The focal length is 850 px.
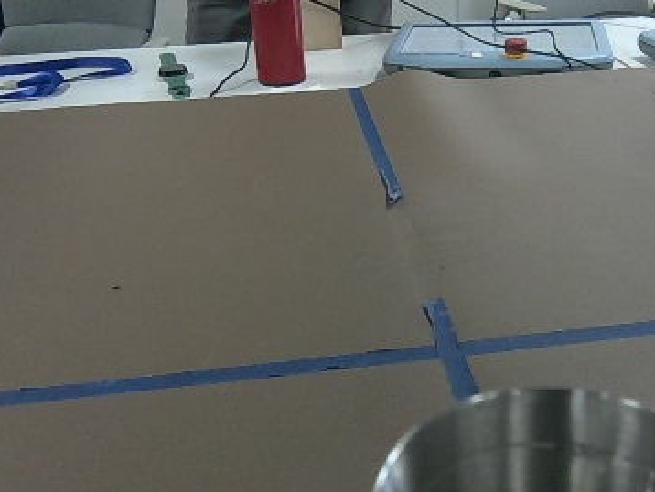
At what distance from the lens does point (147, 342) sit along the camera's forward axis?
1.217 feet

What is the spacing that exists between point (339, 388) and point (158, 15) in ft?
7.368

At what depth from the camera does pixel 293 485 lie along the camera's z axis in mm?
283

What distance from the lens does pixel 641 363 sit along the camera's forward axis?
0.328 metres

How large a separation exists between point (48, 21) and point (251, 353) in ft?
6.653

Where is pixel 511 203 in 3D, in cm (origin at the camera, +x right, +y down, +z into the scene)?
(10.4, -2.4, 47.4)

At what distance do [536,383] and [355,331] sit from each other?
0.269ft

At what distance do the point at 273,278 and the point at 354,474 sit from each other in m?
0.146

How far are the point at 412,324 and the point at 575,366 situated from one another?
0.239 ft

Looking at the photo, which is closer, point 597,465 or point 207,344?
point 597,465

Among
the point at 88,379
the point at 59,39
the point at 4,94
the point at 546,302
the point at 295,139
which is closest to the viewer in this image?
the point at 88,379

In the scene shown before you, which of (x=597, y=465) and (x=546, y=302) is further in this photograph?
(x=546, y=302)

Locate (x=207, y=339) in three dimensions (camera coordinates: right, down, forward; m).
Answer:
(-0.051, 0.040, 0.370)

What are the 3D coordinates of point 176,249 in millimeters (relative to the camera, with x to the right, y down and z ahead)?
(-78, 2, 451)

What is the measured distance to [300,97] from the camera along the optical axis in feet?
2.264

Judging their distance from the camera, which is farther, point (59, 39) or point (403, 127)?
point (59, 39)

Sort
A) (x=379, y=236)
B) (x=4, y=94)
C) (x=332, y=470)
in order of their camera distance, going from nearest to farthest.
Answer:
(x=332, y=470), (x=379, y=236), (x=4, y=94)

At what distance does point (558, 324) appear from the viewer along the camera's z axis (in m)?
0.358

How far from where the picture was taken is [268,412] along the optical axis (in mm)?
320

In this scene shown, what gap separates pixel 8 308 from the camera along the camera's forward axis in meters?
0.407

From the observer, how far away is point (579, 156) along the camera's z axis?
1.754ft

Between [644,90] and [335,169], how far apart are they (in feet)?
0.913

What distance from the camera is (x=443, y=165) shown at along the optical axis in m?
0.537
